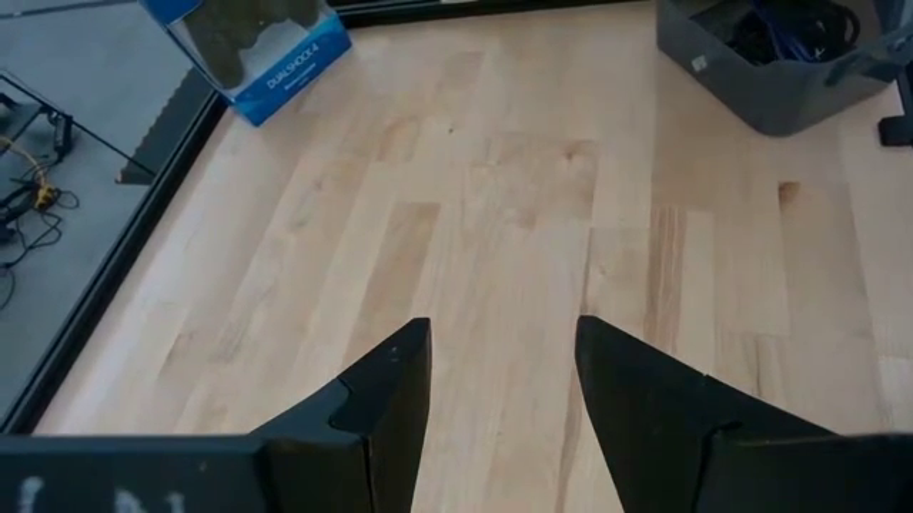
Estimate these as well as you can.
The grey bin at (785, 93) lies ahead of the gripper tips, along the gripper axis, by 0.274m.
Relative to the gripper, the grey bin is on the right.
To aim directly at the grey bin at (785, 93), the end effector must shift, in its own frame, up.
